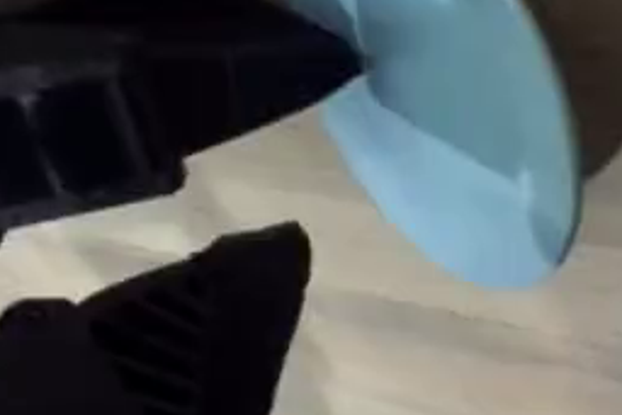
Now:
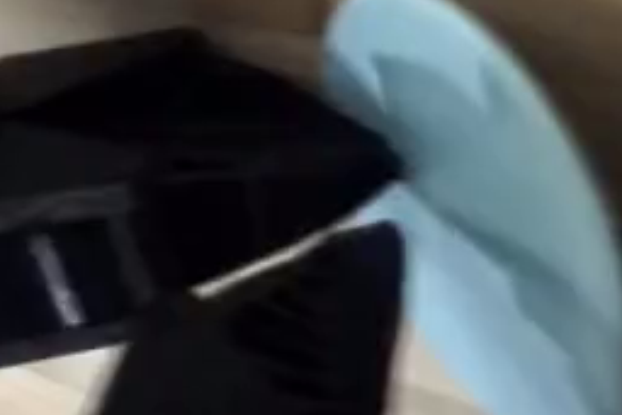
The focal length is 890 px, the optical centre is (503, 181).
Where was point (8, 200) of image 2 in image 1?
[8, 64]
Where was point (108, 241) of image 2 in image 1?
[105, 106]
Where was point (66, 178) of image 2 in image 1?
[58, 48]
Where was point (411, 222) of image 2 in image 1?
[367, 113]
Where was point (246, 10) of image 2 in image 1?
out of view
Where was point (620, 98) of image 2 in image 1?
out of view
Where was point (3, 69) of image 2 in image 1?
out of view
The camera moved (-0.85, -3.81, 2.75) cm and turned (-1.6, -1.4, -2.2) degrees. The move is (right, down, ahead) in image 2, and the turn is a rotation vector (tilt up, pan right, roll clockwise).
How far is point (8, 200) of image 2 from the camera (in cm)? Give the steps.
Match in image 1: (8, 64)
Lens distortion: small
With the camera's turn undone = (8, 64) rotated by (1.6, 1.4, 2.2) degrees = (39, 22)
Shift in y = 22 − 200 = -178 px
Pixels from centre = 22 − 181 = -159 px
Depth = (focal length × move down − pixels from centre × move ahead) ÷ shift = (890 × (-3.81) − (-159) × 2.75) ÷ (-178) = (-3390.9 − (-437.25)) ÷ (-178) = -2953.65 ÷ (-178) = 16.6 cm
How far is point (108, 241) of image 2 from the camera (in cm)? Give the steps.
Match in image 1: (105, 106)
Lens distortion: small
With the camera's turn undone = (105, 106) rotated by (1.6, 1.4, 2.2) degrees = (133, 67)
Shift in y = 67 − 241 = -174 px
Pixels from centre = 67 − 181 = -114 px
Depth = (focal length × move down − pixels from centre × move ahead) ÷ shift = (890 × (-3.81) − (-114) × 2.75) ÷ (-174) = (-3390.9 − (-313.5)) ÷ (-174) = -3077.4 ÷ (-174) = 17.7 cm
